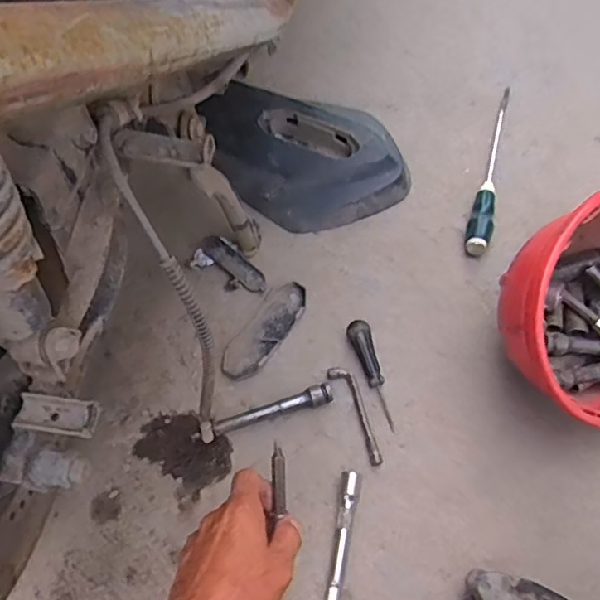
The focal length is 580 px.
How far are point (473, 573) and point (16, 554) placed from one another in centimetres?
39.7

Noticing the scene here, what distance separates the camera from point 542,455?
59.0 centimetres

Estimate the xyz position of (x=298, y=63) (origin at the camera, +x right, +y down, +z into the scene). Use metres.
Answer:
(-0.001, -0.345, 0.897)

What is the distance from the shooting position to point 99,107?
17.02 inches

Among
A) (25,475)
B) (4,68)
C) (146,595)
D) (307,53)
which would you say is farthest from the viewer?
(307,53)

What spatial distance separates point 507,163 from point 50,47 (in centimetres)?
73.0

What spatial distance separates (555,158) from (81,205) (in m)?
0.62

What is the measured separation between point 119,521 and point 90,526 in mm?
29

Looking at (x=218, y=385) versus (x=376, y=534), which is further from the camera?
(x=218, y=385)

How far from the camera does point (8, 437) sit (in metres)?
0.35

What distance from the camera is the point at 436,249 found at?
72.2cm

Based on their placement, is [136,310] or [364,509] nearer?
[364,509]

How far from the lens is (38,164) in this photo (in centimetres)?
35.5

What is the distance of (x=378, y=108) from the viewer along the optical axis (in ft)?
2.86

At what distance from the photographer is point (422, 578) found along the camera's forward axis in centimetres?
54.0

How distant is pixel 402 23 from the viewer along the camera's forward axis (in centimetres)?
89.7

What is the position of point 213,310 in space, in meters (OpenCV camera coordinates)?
(-0.101, 0.014, 0.689)

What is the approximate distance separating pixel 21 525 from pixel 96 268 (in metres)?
0.24

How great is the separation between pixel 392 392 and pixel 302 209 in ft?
0.82

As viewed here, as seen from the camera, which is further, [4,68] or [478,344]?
[478,344]

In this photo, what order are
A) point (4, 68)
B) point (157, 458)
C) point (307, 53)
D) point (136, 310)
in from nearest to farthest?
point (4, 68) < point (157, 458) < point (136, 310) < point (307, 53)

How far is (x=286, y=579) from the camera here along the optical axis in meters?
0.39

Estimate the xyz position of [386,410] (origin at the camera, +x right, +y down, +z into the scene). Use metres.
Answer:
(0.094, 0.121, 0.620)
